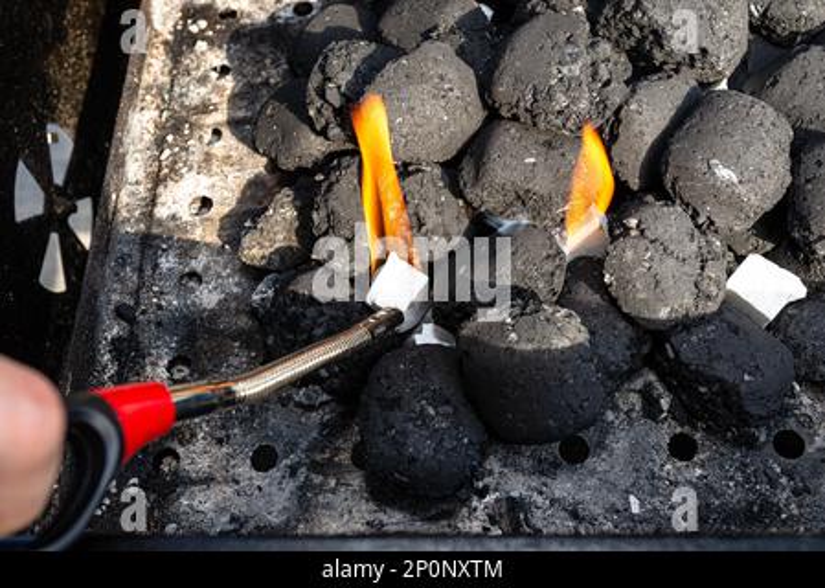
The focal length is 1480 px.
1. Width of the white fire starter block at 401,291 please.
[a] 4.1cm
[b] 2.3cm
[b]
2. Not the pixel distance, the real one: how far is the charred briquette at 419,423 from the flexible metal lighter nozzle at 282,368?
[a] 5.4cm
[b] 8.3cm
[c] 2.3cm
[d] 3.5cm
[a]
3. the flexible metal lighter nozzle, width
0.9cm
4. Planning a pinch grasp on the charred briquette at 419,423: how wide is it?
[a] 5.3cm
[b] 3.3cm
[a]
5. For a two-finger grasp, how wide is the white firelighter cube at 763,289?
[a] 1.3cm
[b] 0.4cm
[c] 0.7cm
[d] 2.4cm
[d]
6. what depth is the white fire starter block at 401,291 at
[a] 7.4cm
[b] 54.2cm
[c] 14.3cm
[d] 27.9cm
[b]
